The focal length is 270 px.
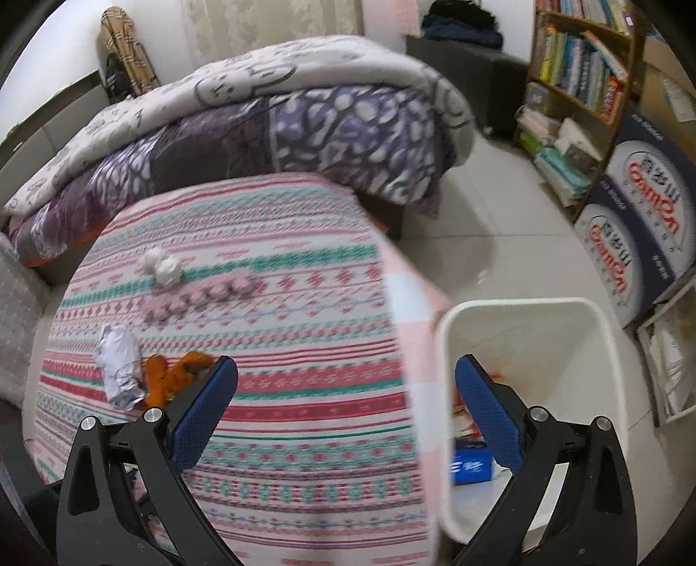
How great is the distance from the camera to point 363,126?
1.197 feet

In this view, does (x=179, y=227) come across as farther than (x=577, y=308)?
Yes

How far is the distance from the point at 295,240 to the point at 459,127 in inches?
15.48

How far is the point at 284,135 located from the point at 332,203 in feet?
0.55

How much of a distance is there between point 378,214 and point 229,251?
334mm

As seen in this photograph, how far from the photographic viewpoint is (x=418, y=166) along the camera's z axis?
1.271 feet

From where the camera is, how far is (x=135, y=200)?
0.42 meters

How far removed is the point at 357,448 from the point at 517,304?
20.0 centimetres

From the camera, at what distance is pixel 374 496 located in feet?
0.50

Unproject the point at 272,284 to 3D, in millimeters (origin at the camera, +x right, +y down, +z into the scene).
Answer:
(-78, 0, 265)

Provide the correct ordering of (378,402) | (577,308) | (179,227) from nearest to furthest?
(378,402) → (577,308) → (179,227)

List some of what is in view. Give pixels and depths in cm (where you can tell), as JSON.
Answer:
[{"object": "white trash bin", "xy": [448, 348]}, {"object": "purple quilt", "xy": [305, 126], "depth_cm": 37.4}, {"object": "blue box", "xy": [472, 466], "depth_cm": 30.7}, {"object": "bookshelf", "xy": [579, 74]}]

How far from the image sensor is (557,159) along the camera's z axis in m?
0.60

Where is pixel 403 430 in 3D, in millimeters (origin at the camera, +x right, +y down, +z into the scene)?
(42, 111, 180)

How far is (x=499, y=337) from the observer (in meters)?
0.27

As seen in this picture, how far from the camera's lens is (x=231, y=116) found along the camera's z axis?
0.37 metres

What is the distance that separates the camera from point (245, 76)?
0.36 meters

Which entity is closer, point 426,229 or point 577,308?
point 577,308
